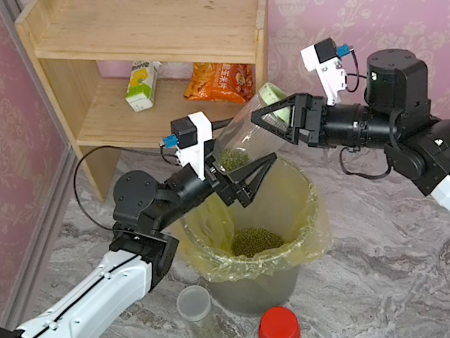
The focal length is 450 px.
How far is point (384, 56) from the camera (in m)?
0.543
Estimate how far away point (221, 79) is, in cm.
97.1
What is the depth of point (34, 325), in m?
0.466
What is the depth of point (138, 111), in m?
0.968
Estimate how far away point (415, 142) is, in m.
0.520
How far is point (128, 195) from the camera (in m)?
0.575
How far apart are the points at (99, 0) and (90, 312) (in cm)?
61.3
